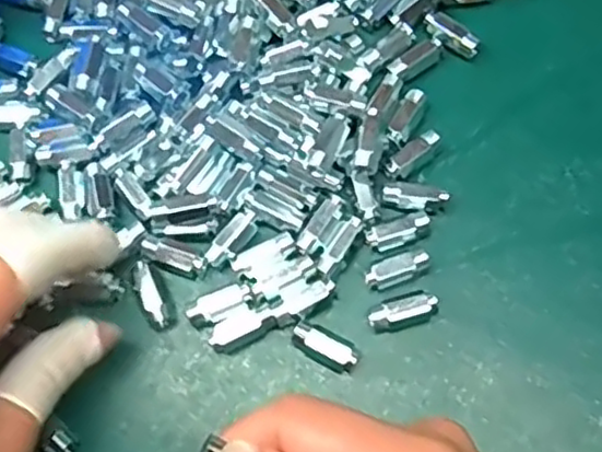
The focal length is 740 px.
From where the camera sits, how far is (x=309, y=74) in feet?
1.052

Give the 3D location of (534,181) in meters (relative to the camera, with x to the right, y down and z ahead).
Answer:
(0.102, -0.020, 0.319)

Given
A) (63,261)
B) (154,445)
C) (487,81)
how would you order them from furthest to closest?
(487,81)
(154,445)
(63,261)

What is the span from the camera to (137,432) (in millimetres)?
298

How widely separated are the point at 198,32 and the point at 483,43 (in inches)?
5.28

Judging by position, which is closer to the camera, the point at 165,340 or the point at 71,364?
the point at 71,364

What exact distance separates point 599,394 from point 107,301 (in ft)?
0.661

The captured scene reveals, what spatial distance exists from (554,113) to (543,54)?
0.102 feet

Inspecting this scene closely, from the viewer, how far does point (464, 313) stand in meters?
0.303

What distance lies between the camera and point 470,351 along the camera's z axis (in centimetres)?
29.7

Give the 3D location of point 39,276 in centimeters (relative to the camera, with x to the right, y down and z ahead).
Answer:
(-8.7, 1.7, 24.8)

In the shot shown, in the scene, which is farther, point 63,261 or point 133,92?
point 133,92

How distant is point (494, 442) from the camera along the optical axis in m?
0.286

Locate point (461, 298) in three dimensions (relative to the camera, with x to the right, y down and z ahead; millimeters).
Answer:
(66, 30, 305)

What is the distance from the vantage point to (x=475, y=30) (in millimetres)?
342

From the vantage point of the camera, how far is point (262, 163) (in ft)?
1.046

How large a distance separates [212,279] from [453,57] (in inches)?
5.91

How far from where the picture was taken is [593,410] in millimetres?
288

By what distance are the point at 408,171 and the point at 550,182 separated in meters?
0.062

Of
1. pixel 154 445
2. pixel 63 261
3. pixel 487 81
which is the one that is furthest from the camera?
pixel 487 81

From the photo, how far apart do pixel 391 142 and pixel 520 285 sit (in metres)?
0.081

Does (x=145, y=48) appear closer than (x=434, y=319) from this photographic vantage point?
No

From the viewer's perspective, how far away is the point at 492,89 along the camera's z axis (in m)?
0.334
